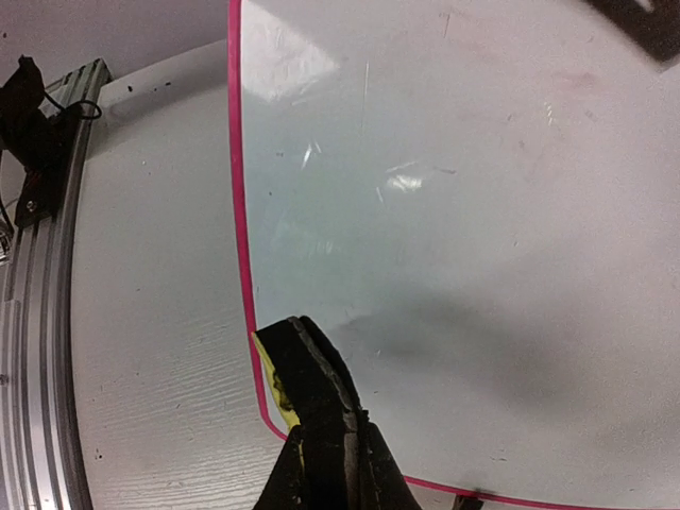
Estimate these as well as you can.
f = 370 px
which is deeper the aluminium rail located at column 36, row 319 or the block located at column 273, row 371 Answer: The aluminium rail.
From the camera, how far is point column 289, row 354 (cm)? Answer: Approximately 10.2 centimeters.
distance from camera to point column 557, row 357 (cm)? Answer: Approximately 13.7 centimeters.
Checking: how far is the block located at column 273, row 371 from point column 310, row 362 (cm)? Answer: Approximately 1.1 centimeters.
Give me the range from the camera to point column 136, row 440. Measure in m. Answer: Approximately 0.235 meters.
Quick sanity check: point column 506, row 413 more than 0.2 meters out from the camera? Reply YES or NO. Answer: NO.
